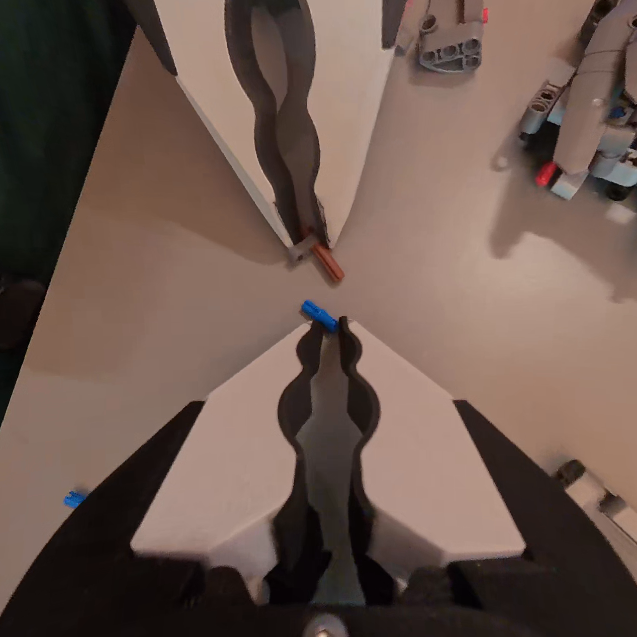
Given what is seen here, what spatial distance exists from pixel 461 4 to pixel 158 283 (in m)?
0.170

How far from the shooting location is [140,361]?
0.531 ft

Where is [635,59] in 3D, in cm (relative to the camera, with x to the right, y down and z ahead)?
(9.5, -7.6, 12.7)

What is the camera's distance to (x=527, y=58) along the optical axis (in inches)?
6.90

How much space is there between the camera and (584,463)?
13.4 cm

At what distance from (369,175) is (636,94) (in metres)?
0.087

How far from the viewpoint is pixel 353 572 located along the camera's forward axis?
133 mm

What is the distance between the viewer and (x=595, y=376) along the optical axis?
14.1 centimetres

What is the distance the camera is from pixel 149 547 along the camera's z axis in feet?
0.199

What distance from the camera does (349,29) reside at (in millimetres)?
114

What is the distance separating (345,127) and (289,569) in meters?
0.145

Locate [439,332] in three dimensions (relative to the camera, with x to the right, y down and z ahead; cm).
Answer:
(4.6, 0.7, 15.2)

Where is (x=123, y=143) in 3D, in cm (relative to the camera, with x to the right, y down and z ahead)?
(-8.5, -7.4, 18.7)

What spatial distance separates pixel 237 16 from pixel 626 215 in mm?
150

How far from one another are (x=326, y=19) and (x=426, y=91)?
78 mm

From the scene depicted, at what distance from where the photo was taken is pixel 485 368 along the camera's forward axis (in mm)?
146

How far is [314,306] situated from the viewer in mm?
154
